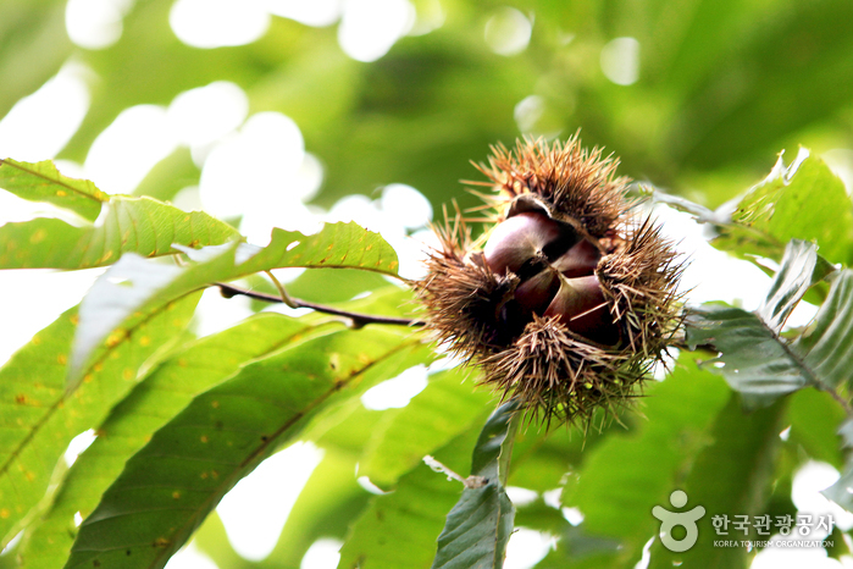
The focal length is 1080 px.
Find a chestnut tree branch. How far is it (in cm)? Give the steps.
Location: (315, 307)
Opposite edges: (217, 285), (422, 324)
Apparent span = √((422 - 217)² + (324 - 285)²) = 209 px
Physical span ≈ 6.8 cm
Depth = focal length × physical span / apparent span = 1080 × 6.8 / 209 = 35.1 cm
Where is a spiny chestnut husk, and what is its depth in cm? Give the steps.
Location: (554, 285)
Opposite edges: (525, 141), (586, 421)
Apparent span = √((586 - 525)² + (421 - 141)²) = 287 px
Physical span ≈ 8.7 cm
Depth = focal length × physical span / apparent span = 1080 × 8.7 / 287 = 32.7 cm
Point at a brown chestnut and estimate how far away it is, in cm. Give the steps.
Location: (520, 241)
Opposite edges: (486, 261), (558, 221)
Apparent span = √((558 - 486)² + (261 - 221)²) = 82 px
Physical span ≈ 2.5 cm
Depth = focal length × physical span / apparent span = 1080 × 2.5 / 82 = 32.9 cm
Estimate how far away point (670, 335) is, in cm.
31.7
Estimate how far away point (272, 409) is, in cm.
34.3
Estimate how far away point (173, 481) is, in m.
0.332
